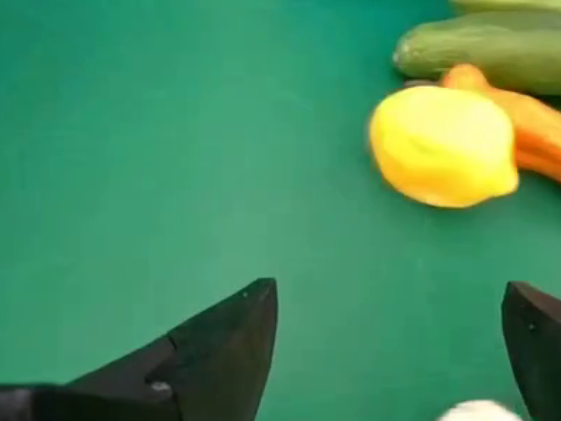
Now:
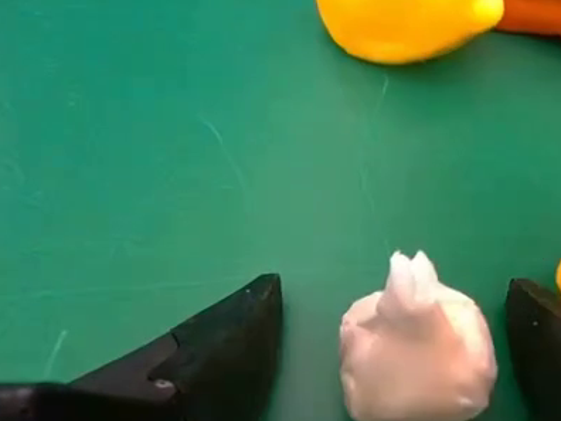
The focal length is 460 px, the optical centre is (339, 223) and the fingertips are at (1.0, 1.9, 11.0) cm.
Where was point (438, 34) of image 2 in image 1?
[472, 196]
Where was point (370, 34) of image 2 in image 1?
[421, 186]
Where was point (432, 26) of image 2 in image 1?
[468, 190]
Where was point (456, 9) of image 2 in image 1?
[487, 183]
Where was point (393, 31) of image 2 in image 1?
[438, 187]
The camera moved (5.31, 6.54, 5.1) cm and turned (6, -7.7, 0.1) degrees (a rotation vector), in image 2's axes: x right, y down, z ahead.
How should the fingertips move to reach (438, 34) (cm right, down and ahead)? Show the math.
Same point in image 1: (472, 196)
Lens distortion: small
Corrected for the turn = (472, 196) rotated by (-6, 7.7, -0.1) degrees = (542, 244)
Shift in y = 244 - 34 = 210 px
Pixels from centre = 244 - 223 = 21 px
Depth = (focal length * move down - pixels from centre * move ahead) / shift = (460 * 6.54 - 21 * 5.1) / 210 = (3008.4 - 107.1) / 210 = 2901.3 / 210 = 13.8 cm
Right of the camera = (x - centre x) * depth / focal length = (438 - 339) * 13.8 / 460 = 3.0 cm
Down from the camera = (y - centre y) * depth / focal length = (34 - 223) * 13.8 / 460 = -5.7 cm
Offset = (right, down, depth) - fingertips = (3.0, -5.7, 13.8) - (1.0, 1.9, 11.0) = (2.0, -7.6, 2.8) cm
Would the fingertips close on that exact spot? no
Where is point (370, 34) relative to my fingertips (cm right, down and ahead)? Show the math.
Same point in image 1: (421, 186)
Lens distortion: small
Corrected for the turn = (421, 186) rotated by (-6, 7.7, -0.1) degrees = (486, 234)
Shift in y = 234 - 34 = 200 px
Pixels from centre = 234 - 223 = 11 px
Depth = (focal length * move down - pixels from centre * move ahead) / shift = (460 * 6.54 - 11 * 5.1) / 200 = (3008.4 - 56.1) / 200 = 2952.3 / 200 = 14.8 cm
Right of the camera = (x - centre x) * depth / focal length = (370 - 339) * 14.8 / 460 = 1.0 cm
Down from the camera = (y - centre y) * depth / focal length = (34 - 223) * 14.8 / 460 = -6.1 cm
Offset = (right, down, depth) - fingertips = (1.0, -6.1, 14.8) - (1.0, 1.9, 11.0) = (0.0, -8.0, 3.8) cm
Would the fingertips close on that exact spot? no
